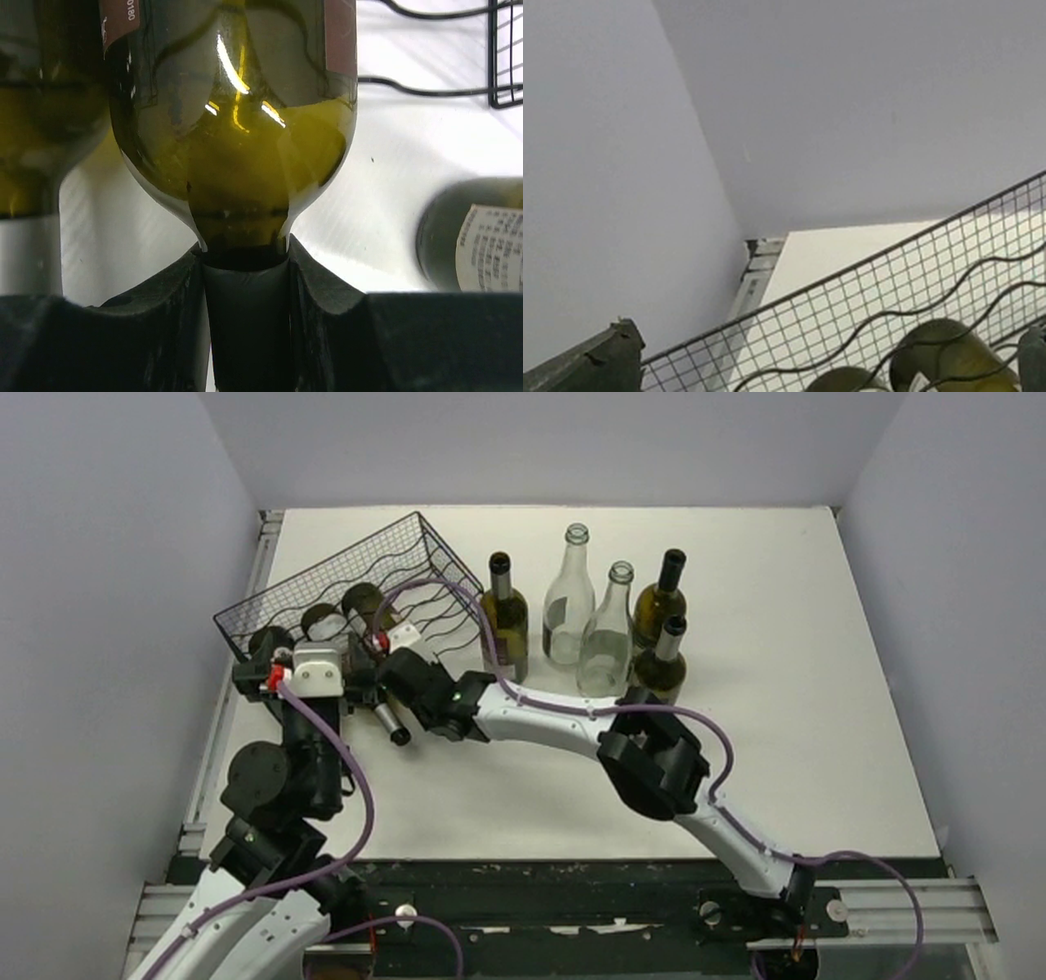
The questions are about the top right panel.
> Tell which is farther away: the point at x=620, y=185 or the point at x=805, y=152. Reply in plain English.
Of the point at x=620, y=185 and the point at x=805, y=152, the more remote from the camera is the point at x=805, y=152.
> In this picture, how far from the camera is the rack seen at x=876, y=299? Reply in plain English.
From where the picture was taken, the rack seen at x=876, y=299 is about 66.4 cm away.
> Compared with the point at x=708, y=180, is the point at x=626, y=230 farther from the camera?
No.
